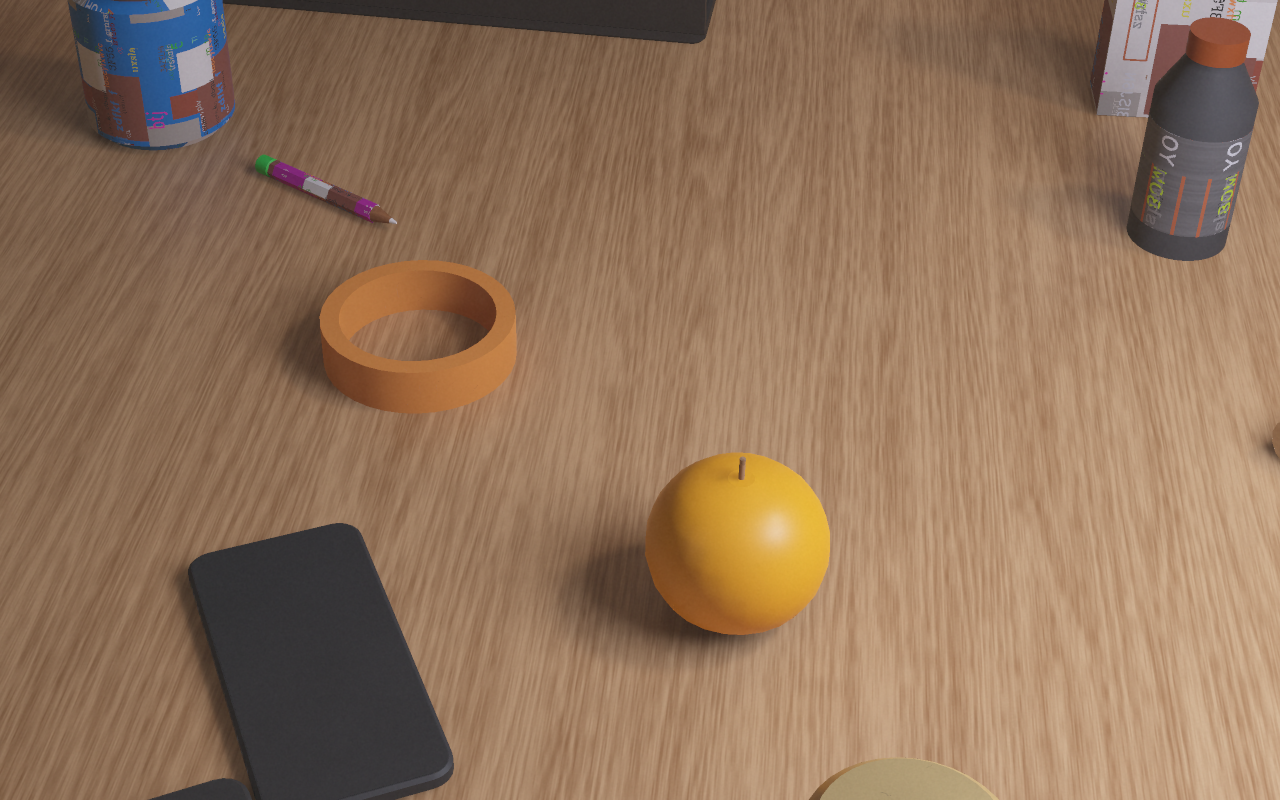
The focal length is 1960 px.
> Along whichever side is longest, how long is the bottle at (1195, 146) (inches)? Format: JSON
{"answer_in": 5.0}
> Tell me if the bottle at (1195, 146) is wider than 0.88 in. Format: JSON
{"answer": true}
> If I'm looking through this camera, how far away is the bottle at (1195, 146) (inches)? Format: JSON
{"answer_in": 39.3}
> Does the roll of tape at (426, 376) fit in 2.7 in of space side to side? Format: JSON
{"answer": false}
